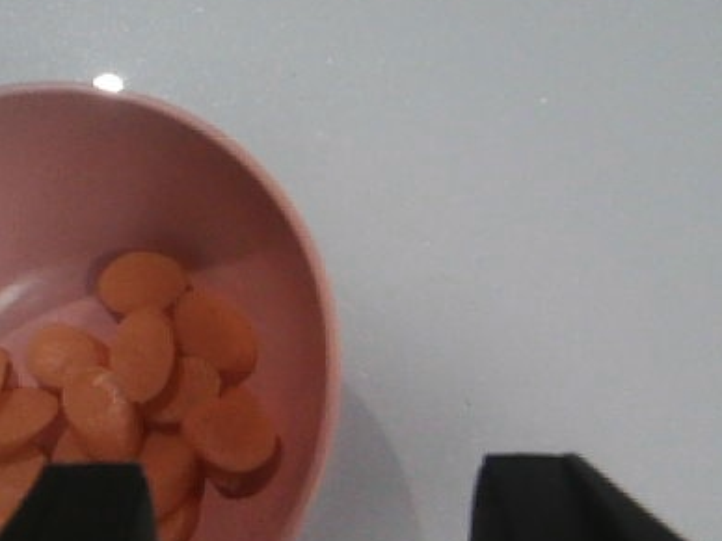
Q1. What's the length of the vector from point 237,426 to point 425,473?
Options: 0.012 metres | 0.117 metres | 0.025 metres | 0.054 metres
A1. 0.054 metres

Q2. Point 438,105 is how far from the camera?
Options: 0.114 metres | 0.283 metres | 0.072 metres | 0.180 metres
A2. 0.283 metres

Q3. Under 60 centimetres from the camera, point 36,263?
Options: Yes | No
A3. Yes

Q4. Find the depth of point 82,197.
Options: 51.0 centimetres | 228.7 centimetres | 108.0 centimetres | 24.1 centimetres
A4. 24.1 centimetres

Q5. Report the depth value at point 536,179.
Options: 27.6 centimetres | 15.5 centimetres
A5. 27.6 centimetres

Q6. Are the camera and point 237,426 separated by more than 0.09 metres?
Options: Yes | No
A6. Yes

